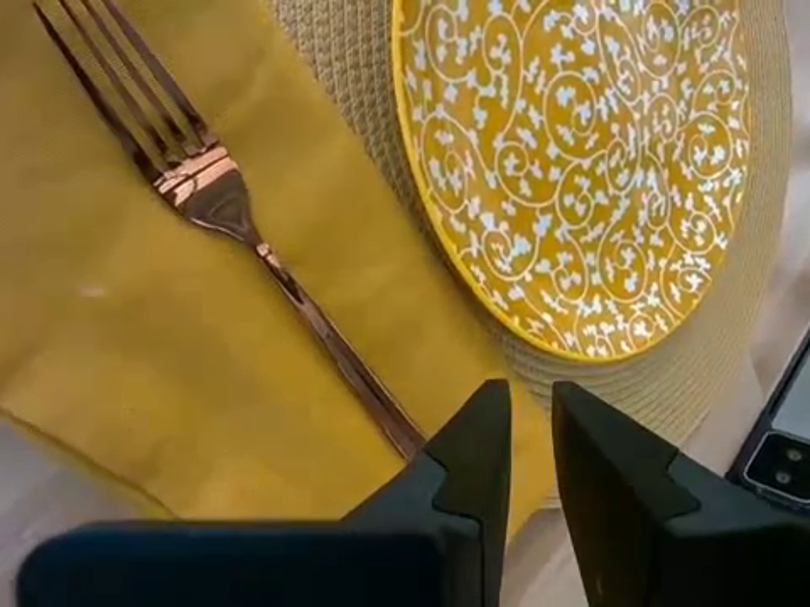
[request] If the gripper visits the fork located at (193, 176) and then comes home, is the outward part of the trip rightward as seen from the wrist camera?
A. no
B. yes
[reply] A
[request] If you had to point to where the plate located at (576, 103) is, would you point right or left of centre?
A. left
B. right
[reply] B
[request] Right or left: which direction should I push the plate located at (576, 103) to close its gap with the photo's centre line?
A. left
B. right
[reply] A
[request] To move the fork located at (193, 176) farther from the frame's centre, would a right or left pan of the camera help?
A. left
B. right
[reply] B
